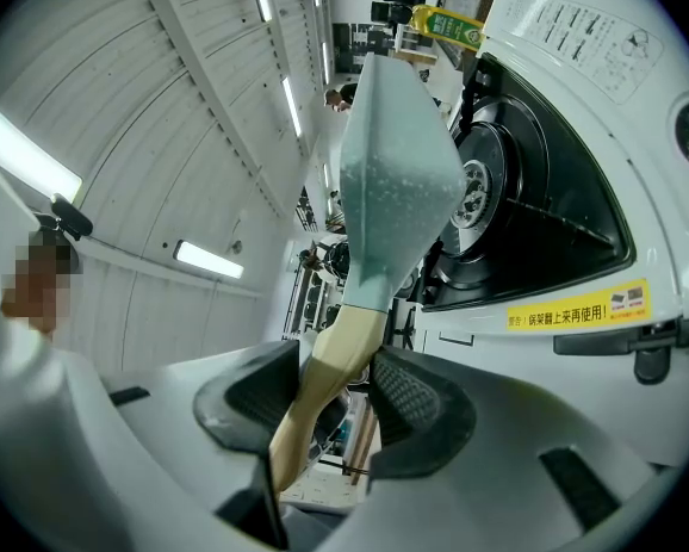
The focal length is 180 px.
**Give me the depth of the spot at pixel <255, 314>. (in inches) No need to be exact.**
I'd estimate 151 inches.

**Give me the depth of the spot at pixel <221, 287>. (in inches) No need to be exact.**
I'd estimate 90 inches.

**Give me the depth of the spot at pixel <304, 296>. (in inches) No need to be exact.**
I'd estimate 142 inches.

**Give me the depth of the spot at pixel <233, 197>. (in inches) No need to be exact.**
I'd estimate 91 inches.

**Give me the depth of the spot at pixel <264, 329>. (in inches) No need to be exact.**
I'd estimate 174 inches.

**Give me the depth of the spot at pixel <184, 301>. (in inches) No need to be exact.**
I'd estimate 71 inches.

